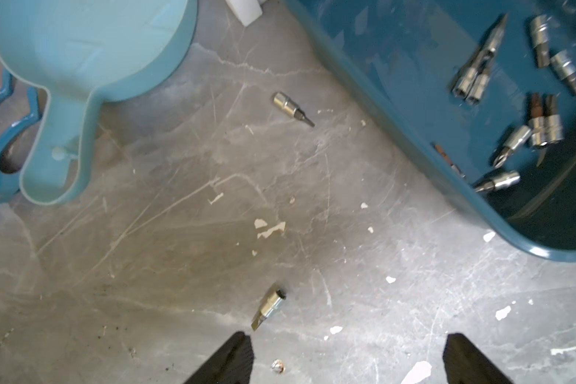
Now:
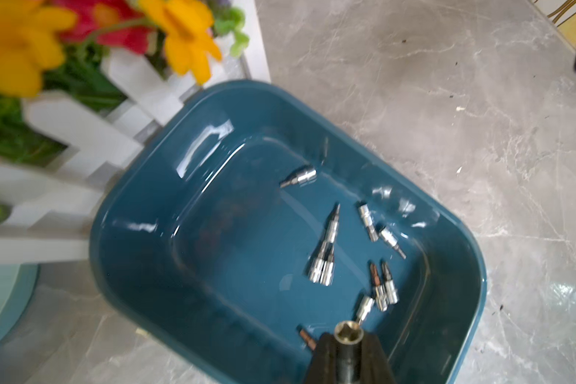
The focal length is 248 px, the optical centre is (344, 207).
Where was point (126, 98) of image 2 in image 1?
out of view
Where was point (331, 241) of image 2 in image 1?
[492, 50]
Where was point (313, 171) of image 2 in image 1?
out of view
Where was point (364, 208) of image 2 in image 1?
[542, 19]
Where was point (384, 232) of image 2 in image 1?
[559, 57]
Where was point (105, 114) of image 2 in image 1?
out of view
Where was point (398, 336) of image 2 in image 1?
[550, 184]
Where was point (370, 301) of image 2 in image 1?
[526, 131]
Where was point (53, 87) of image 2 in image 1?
out of view
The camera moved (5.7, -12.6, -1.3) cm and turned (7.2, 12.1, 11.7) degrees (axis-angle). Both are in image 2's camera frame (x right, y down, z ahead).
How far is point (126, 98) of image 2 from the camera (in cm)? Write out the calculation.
Same point in image 1: out of view, so can't triangulate
Depth by eye ≈ 13.9 cm
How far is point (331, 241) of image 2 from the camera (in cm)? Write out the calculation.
Same point in image 1: (492, 50)
Lens distortion: small, but non-square pixels can throw off triangulation
Depth by eye ≈ 22.4 cm
